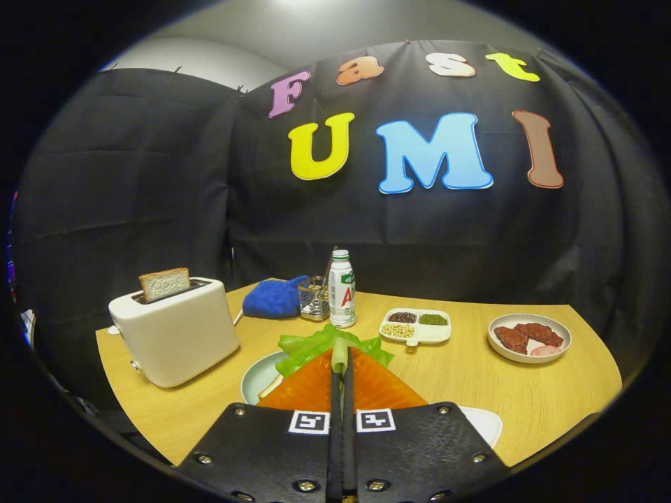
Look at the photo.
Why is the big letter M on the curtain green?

The big letter M is actually blue, not green.

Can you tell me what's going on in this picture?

A black gripper with orange fingers reaches over a wooden table set with a toaster, a bottle and dishes of food, in front of a black curtain decorated with colourful letters.

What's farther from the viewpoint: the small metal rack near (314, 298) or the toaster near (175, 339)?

The small metal rack.

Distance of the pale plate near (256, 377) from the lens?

About 30.8 centimeters.

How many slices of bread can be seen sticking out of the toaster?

One slice.

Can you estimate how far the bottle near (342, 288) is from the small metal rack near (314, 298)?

About 11.4 centimeters.

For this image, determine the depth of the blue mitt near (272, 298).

About 61.1 centimeters.

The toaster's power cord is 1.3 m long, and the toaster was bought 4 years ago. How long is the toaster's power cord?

1.3 m

